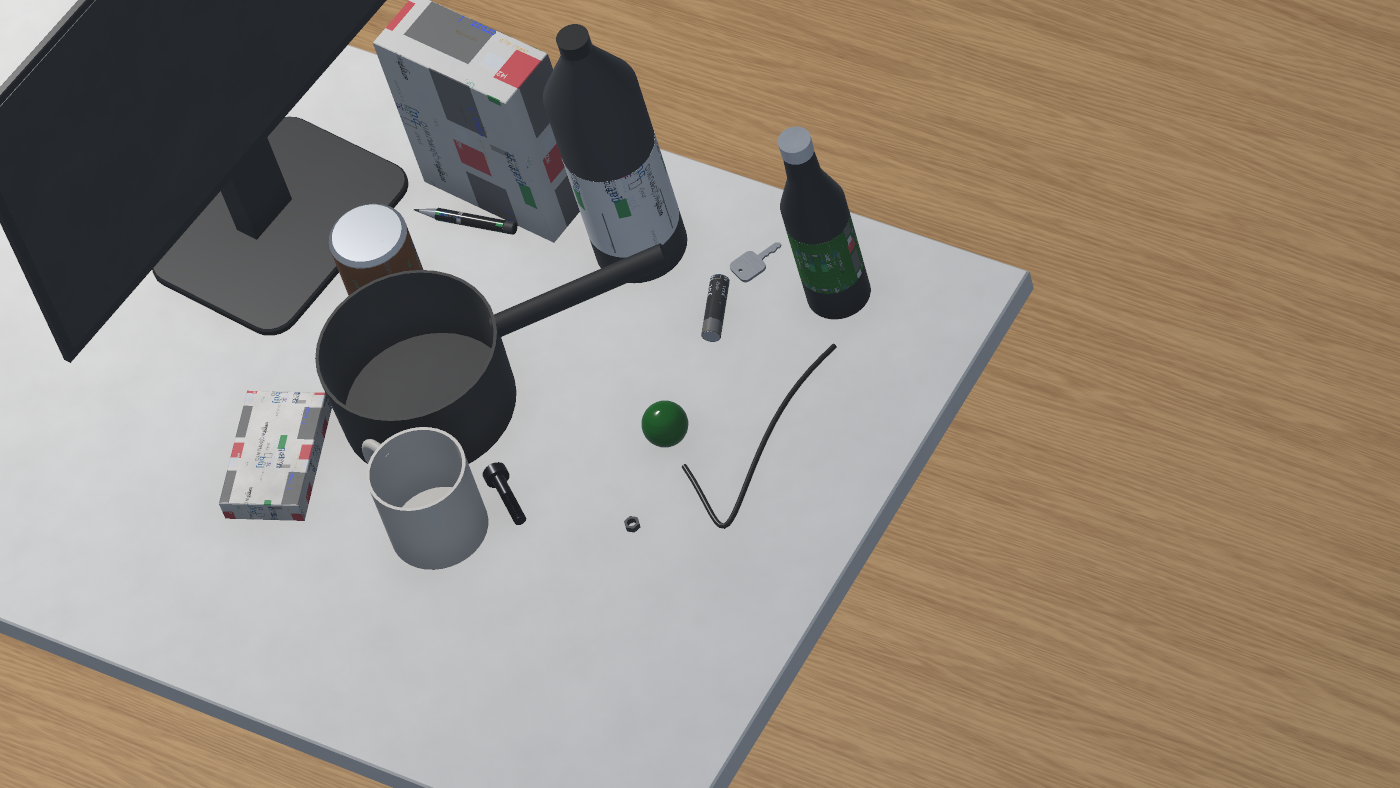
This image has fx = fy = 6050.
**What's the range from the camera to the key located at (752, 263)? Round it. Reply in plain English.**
Relative to the camera, the key located at (752, 263) sits at a depth of 561 centimeters.

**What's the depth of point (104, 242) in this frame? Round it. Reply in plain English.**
Point (104, 242) is at a depth of 551 centimeters.

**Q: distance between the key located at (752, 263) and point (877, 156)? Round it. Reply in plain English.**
The real-world distance between the key located at (752, 263) and point (877, 156) is approximately 88 centimeters.

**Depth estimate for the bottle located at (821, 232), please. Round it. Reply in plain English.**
From the lens, the bottle located at (821, 232) is about 545 centimeters away.

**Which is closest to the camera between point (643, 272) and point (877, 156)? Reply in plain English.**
From the camera's viewpoint, the closer of point (643, 272) and point (877, 156) is point (643, 272).

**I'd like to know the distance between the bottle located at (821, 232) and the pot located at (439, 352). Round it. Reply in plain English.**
The real-world distance between the bottle located at (821, 232) and the pot located at (439, 352) is approximately 40 centimeters.

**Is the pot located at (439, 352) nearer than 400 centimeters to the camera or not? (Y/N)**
N.

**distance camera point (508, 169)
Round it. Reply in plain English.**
From where the picture was taken, point (508, 169) is about 561 centimeters away.

